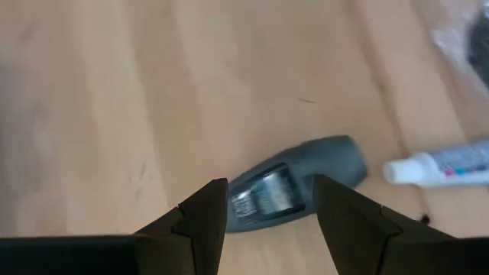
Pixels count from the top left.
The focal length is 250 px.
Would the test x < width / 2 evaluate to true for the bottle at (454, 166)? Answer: No.
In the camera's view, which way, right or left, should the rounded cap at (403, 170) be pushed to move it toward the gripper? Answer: Left.
